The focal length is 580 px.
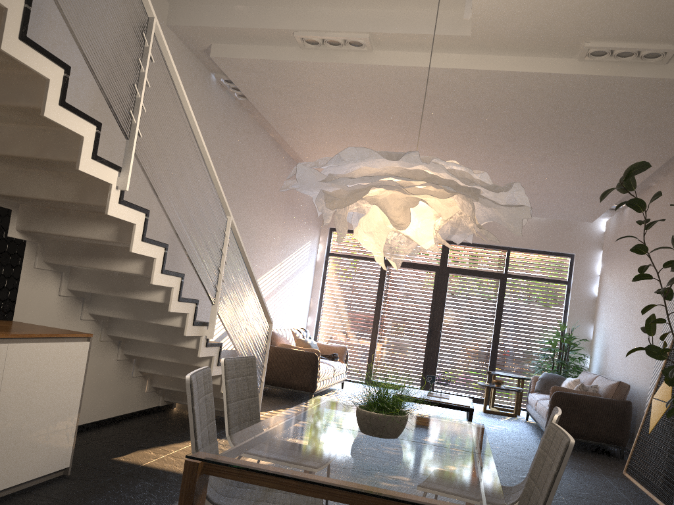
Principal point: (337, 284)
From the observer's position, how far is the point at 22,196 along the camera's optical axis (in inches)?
133

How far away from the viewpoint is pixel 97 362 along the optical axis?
4.79 metres

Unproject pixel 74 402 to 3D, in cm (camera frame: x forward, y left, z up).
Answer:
(358, 162, -72)

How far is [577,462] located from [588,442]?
0.78 meters

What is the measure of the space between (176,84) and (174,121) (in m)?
0.23

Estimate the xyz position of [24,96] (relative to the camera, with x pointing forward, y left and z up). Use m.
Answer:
(2.74, 1.47, 0.89)

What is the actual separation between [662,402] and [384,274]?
19.7 feet

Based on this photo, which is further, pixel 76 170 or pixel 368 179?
pixel 76 170

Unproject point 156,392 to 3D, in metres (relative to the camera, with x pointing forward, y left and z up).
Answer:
(5.84, 1.80, -1.09)

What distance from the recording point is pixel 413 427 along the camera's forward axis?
2.93 meters

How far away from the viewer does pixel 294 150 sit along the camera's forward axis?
8172 mm

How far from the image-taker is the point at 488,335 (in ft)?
35.3

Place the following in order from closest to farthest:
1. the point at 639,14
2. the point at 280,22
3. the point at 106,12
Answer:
the point at 106,12 → the point at 639,14 → the point at 280,22

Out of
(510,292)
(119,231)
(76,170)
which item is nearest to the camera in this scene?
(76,170)

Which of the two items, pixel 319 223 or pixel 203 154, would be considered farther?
pixel 319 223

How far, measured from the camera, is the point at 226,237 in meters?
4.67

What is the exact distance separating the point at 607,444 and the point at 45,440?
244 inches

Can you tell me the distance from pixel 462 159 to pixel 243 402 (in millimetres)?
5257

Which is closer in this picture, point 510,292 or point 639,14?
point 639,14

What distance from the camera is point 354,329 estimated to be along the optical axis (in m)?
11.3

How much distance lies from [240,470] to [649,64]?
4.51 meters

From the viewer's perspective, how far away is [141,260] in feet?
12.6

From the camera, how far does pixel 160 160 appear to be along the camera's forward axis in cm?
357
